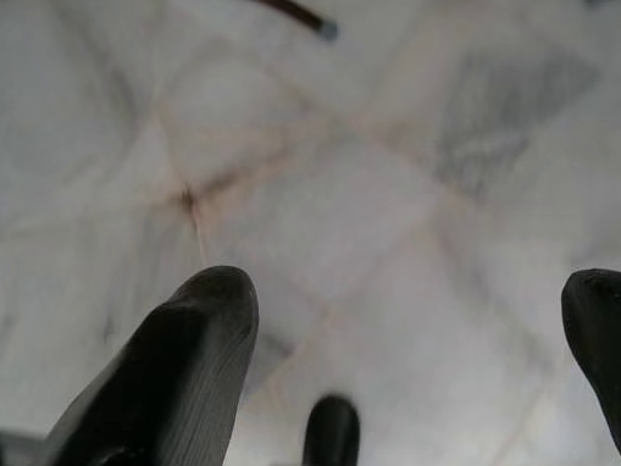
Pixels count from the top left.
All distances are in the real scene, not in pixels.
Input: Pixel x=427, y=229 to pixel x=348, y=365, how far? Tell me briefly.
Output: Around 8.4 in.
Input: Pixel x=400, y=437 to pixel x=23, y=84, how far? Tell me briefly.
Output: Around 33.3 in.
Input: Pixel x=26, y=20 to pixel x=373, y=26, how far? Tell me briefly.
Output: Around 24.1 in.
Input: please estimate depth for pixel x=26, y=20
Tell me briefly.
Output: About 35.3 in.
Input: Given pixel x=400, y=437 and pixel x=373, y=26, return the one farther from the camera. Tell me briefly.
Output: Pixel x=373, y=26 is more distant.
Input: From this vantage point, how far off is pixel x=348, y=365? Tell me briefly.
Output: The depth is 25.9 in.
